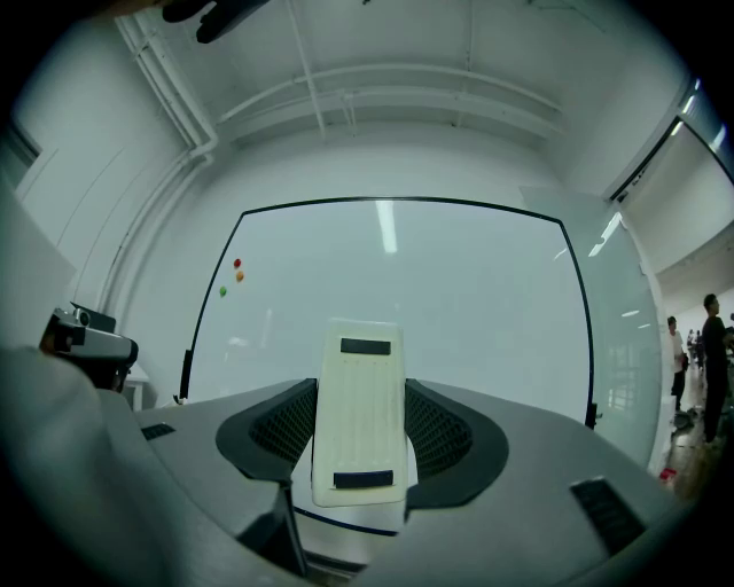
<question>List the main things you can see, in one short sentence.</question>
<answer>I can see a whiteboard, small coloured magnets, a cream block, black gripper fingers, pipes, a glass panel and some people.</answer>
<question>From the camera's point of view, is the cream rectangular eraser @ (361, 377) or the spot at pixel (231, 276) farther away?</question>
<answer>the spot at pixel (231, 276)</answer>
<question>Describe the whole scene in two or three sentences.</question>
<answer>A gripper with black mesh-like fingers holds a cream block with two dark strips in front of a large whiteboard. The room has white walls, pipes and ceiling beams, and the whiteboard has a few small coloured round magnets on its left side. On the right, past a glass panel, people are standing in another area.</answer>
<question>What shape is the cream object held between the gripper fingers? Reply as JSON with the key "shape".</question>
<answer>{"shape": "rectangular with rounded corners"}</answer>
